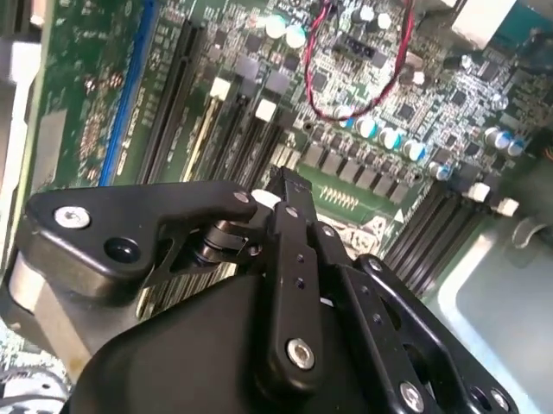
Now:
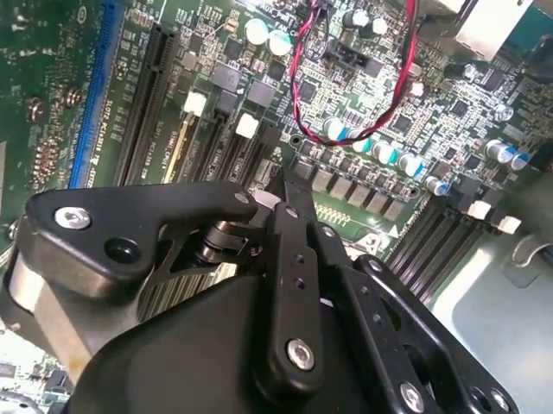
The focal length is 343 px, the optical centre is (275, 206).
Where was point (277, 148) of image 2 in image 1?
[291, 134]
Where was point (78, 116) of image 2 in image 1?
[117, 100]
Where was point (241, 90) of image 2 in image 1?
[260, 80]
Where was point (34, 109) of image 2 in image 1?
[88, 85]
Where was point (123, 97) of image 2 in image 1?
[154, 86]
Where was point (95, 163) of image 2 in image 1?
[126, 146]
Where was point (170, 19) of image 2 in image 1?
[199, 16]
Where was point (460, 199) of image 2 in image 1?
[460, 181]
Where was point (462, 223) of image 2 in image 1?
[464, 206]
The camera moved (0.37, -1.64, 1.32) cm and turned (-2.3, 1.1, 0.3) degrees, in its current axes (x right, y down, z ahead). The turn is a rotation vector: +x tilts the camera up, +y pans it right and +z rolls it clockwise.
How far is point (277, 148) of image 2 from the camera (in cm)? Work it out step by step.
In image 1: (291, 134)
Lens distortion: small
Corrected for the turn = (291, 134) rotated by (2.3, -1.1, -0.3) degrees = (284, 119)
Disparity in y = 119 - 148 = -29 px
Pixels from centre = 119 - 206 = -87 px
Depth = (focal length * move down - pixels from centre * move ahead) / disparity = (343 * (-1.64) - (-87) * 1.32) / (-29) = (-562.52 - (-114.84)) / (-29) = -447.68 / (-29) = 15.4 cm
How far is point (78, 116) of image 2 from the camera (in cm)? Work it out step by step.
In image 1: (117, 100)
Lens distortion: small
Corrected for the turn = (117, 100) rotated by (2.3, -1.1, -0.3) degrees = (106, 85)
Disparity in y = 85 - 116 = -31 px
Pixels from centre = 85 - 206 = -121 px
Depth = (focal length * move down - pixels from centre * move ahead) / disparity = (343 * (-1.64) - (-121) * 1.32) / (-31) = (-562.52 - (-159.72)) / (-31) = -402.8 / (-31) = 13.0 cm
